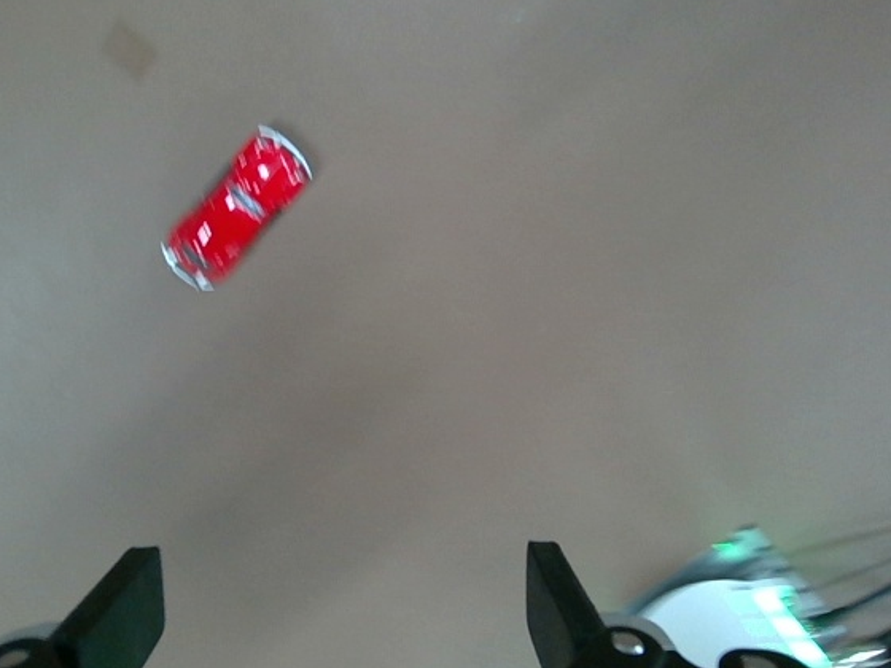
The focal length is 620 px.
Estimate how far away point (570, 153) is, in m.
0.43
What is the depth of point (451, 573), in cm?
56.1
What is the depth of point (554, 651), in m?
0.12
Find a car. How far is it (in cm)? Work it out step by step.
Location: (210, 240)
Edge pixels: (181, 277), (292, 144)
Size in the image = sqrt((292 - 181)^2 + (277 - 144)^2) = 173 px
Actual size ≈ 12.2 cm
Depth = focal length * actual size / size in the image = 620 * 12.2 / 173 = 43.7 cm
